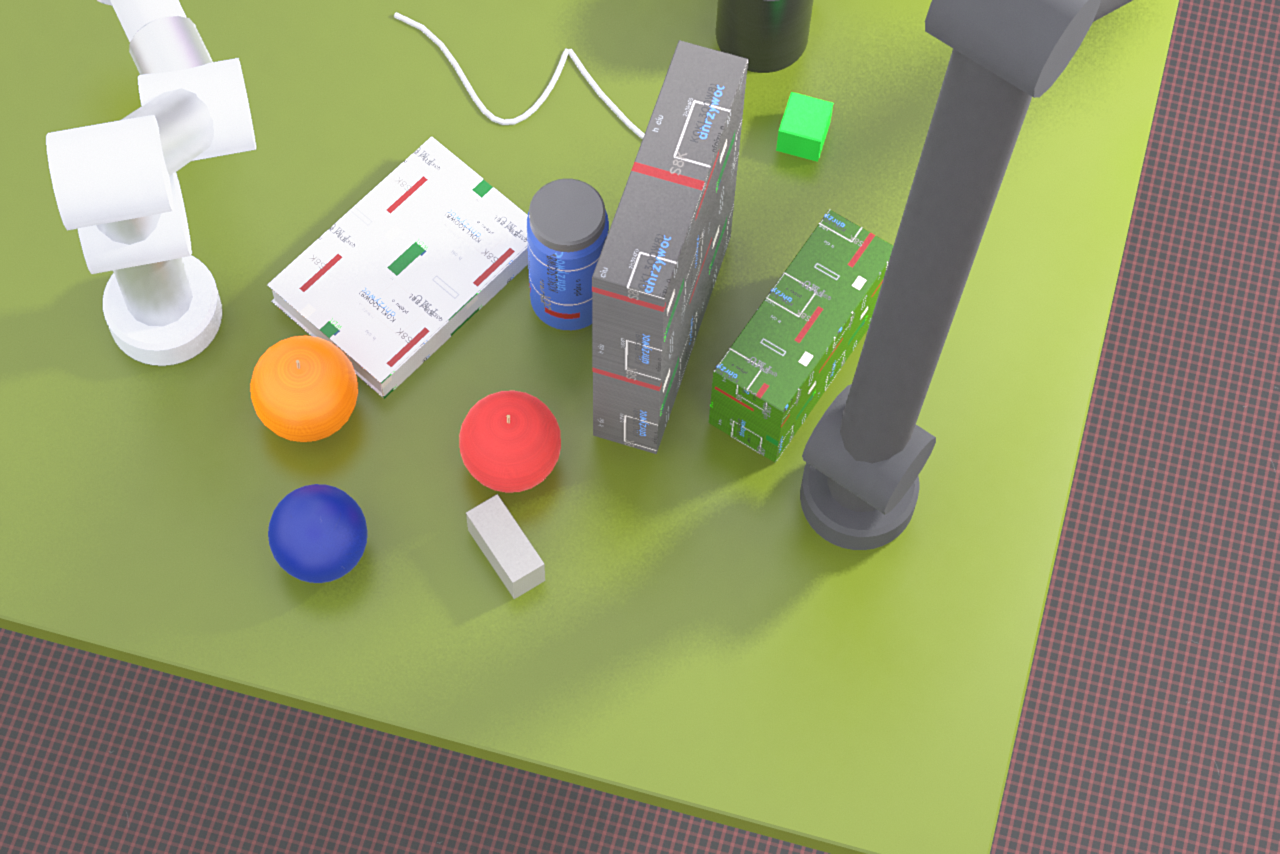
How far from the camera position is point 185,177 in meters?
2.06

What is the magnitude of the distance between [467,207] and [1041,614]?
559 mm

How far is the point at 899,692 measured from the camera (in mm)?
1886

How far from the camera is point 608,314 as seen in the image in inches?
69.72

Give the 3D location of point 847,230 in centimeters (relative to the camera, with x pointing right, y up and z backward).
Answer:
(16.1, 15.2, -193.9)

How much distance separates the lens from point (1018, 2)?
1.39 meters

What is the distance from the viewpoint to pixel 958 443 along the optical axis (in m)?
1.97

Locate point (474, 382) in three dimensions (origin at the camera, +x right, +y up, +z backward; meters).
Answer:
(-0.131, 0.035, -1.987)

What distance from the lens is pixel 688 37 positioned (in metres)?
2.12

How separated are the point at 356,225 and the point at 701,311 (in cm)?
28.6

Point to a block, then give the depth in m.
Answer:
(505, 546), 1.892 m

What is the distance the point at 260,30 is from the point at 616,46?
302 mm

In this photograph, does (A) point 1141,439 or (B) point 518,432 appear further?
(A) point 1141,439

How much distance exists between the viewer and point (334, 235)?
6.587 feet

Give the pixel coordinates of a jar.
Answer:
[565,251]

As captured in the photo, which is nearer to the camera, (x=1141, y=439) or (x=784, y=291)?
(x=784, y=291)

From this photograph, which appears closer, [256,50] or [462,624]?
[462,624]

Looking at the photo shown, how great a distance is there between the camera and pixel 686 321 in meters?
1.90

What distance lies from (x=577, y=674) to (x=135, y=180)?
0.49 m
